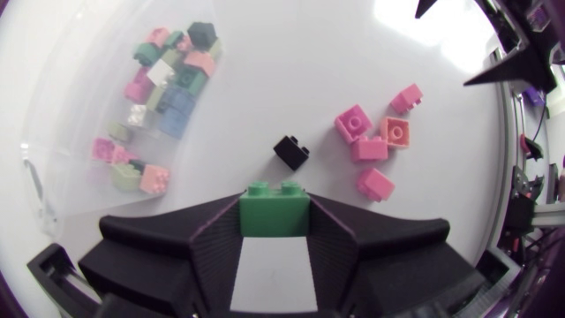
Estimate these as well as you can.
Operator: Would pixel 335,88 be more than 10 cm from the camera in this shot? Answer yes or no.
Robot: yes
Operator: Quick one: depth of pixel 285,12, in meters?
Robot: roughly 0.270 m
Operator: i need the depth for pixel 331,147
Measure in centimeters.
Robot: roughly 22.0 cm
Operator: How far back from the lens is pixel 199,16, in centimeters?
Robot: roughly 17.0 cm
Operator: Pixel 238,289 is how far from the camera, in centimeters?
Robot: roughly 19.6 cm
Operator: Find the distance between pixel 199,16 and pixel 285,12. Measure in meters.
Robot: roughly 0.157 m
